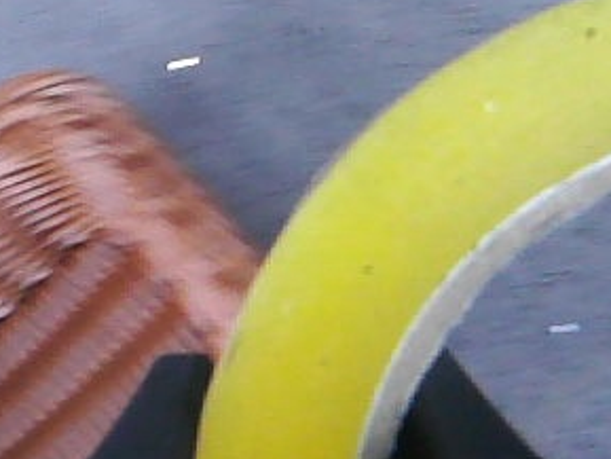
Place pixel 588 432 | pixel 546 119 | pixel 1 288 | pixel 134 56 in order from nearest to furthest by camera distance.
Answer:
pixel 546 119, pixel 588 432, pixel 1 288, pixel 134 56

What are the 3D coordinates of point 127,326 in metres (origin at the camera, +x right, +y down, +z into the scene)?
(-0.064, 0.035, 0.380)

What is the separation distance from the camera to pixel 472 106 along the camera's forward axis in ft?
0.296

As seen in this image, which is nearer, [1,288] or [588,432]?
[588,432]

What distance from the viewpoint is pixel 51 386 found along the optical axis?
0.385 metres

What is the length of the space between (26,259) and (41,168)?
0.132 ft

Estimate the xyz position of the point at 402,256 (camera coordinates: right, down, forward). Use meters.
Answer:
(0.008, 0.002, 0.090)

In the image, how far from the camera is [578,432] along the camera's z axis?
13.38 inches

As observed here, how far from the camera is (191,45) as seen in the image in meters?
0.414

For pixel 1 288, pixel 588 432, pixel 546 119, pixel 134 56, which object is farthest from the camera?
pixel 134 56

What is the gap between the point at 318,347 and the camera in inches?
3.61

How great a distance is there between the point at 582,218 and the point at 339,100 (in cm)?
10.0

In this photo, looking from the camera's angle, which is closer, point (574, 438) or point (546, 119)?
point (546, 119)

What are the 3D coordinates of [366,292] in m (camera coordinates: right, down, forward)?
(0.005, 0.006, 0.091)

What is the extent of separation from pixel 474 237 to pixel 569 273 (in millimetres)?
271

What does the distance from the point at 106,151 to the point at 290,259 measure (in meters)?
0.264

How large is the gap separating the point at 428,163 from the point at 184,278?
265 mm

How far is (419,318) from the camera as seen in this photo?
9.1cm

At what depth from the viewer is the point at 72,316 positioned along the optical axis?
0.387m

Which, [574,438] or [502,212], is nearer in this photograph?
[502,212]

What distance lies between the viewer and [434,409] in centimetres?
9.5

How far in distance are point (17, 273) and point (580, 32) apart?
323mm

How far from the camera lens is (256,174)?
0.393 metres
